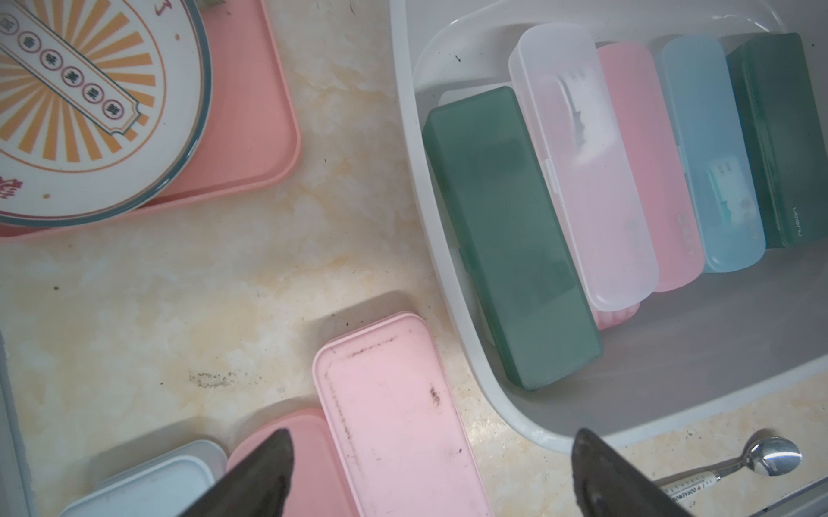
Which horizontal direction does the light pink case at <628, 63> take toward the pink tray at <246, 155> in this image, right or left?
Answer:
Left
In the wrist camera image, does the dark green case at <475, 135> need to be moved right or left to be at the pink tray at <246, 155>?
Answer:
Left
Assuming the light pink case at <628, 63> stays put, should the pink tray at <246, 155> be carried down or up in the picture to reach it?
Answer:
Up
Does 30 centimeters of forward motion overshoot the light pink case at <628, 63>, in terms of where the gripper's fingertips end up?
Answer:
Yes
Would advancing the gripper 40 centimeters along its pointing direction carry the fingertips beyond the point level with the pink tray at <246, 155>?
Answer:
Yes
